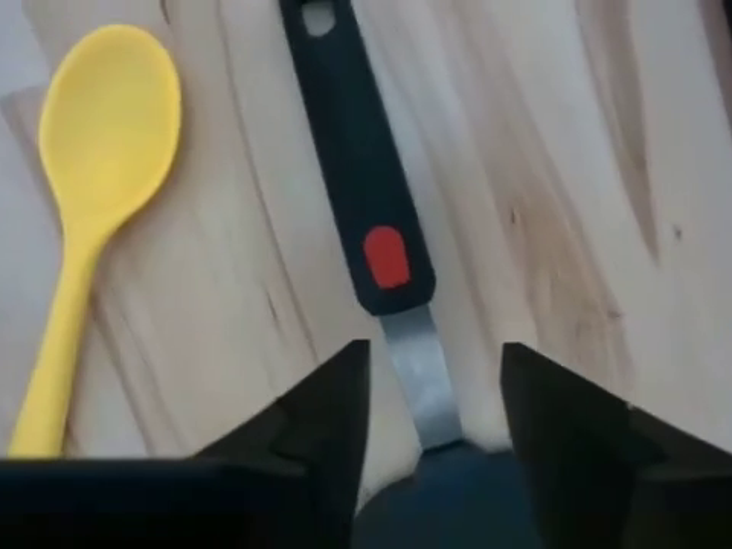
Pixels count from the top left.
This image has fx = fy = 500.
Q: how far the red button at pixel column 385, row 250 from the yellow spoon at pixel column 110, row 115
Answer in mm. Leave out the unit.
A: 100
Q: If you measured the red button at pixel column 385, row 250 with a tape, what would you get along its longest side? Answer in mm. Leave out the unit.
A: 20
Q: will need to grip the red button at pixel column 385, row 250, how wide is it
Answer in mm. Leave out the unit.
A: 11
